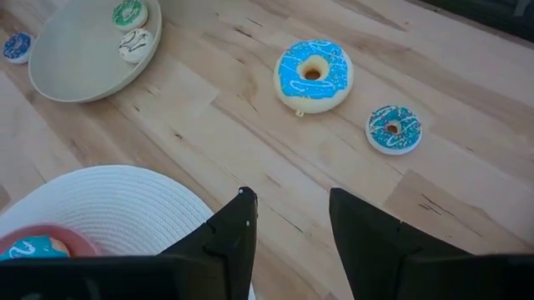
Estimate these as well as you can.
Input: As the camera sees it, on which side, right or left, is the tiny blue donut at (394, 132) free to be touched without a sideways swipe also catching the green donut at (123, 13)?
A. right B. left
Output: A.
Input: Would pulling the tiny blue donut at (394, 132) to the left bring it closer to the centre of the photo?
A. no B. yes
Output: B.
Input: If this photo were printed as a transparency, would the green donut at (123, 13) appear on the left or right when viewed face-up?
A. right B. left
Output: B.
